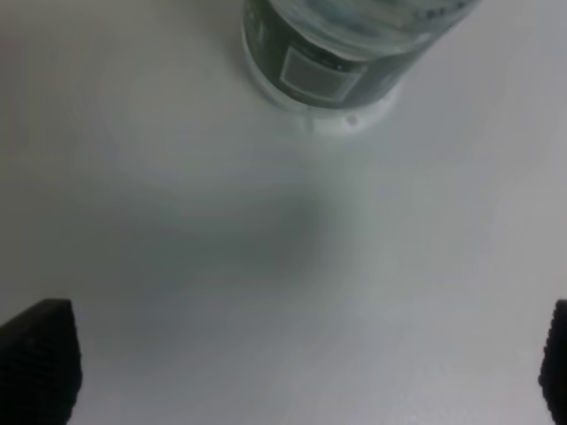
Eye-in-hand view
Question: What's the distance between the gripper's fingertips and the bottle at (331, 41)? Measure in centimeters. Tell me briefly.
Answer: Measured from the fingertips, the bottle at (331, 41) is 6.8 cm away.

